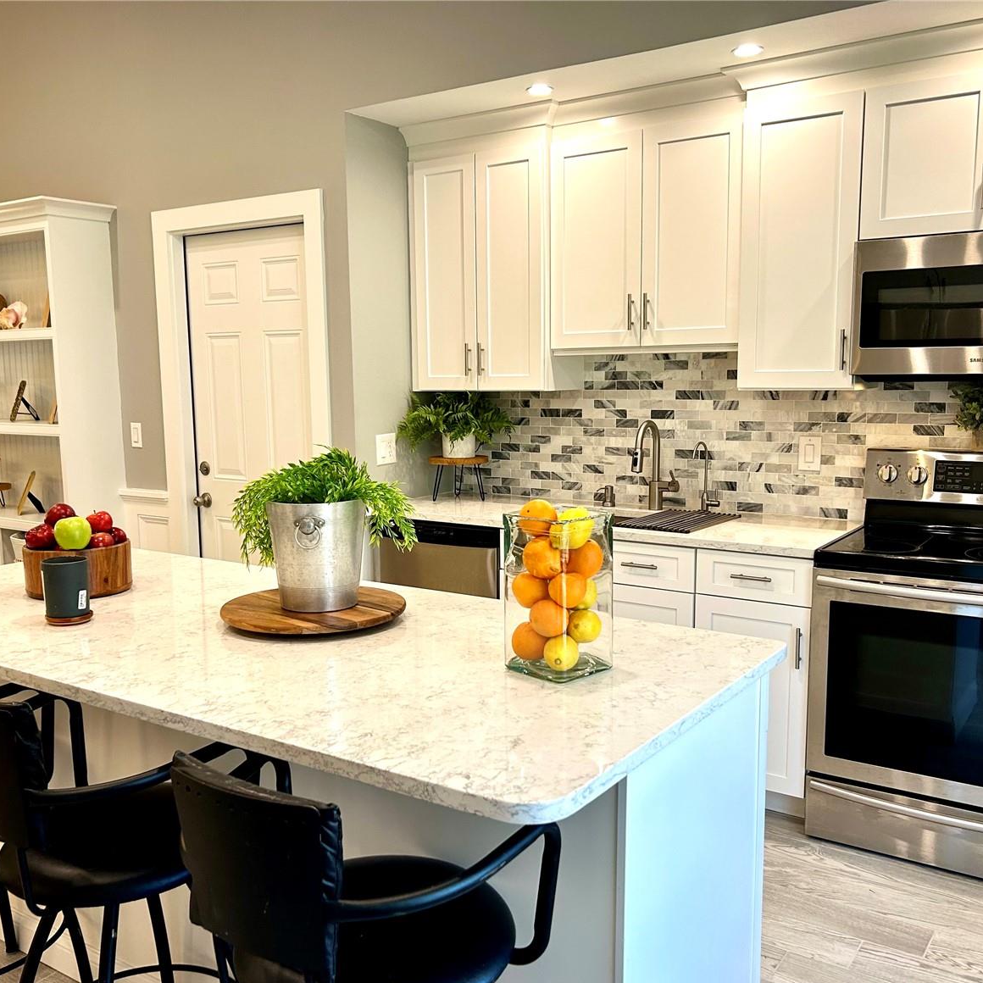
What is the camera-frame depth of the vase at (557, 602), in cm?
188.0
